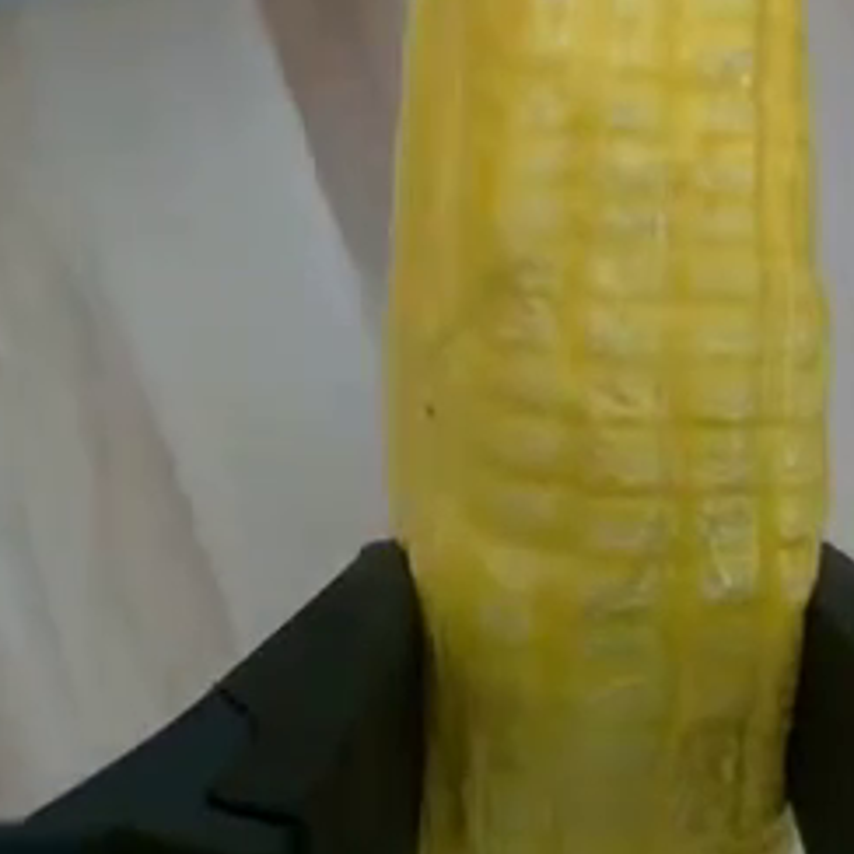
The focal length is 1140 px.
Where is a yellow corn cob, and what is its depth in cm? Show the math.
Position in the image: (607, 362)
Edges: (390, 390), (824, 390)
Span in the image = 824 - 390 = 434 px
Physical span ≈ 3.4 cm
Depth = focal length * physical span / span in the image = 1140 * 3.4 / 434 = 8.9 cm
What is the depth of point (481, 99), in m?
0.09
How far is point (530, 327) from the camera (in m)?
0.08
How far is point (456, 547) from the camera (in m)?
0.09
